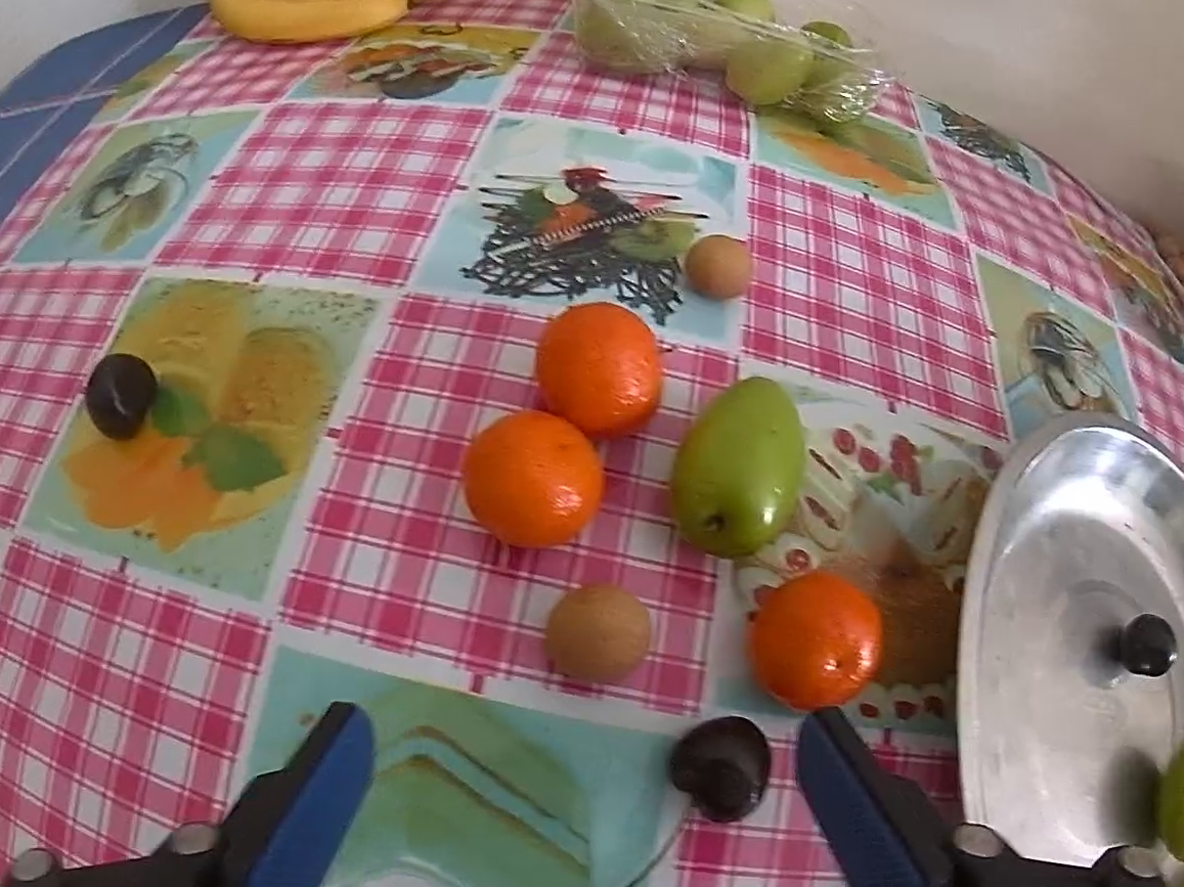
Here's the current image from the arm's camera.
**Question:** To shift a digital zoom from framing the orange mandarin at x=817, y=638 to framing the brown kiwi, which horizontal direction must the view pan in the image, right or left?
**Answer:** left

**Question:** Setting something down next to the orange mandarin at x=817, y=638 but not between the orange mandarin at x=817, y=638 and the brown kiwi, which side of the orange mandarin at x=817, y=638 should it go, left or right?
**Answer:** right

